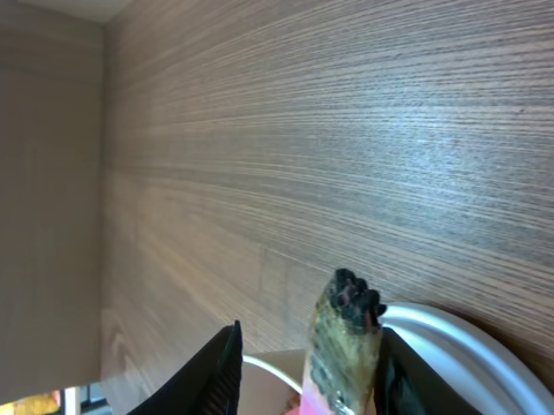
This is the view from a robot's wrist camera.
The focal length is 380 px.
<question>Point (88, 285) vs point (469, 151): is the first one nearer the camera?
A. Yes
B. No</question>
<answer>B. No</answer>
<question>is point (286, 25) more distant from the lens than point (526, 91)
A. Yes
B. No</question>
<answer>A. Yes</answer>
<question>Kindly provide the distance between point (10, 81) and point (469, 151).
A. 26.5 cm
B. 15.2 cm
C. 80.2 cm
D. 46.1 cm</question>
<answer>C. 80.2 cm</answer>
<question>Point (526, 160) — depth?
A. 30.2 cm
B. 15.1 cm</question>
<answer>B. 15.1 cm</answer>
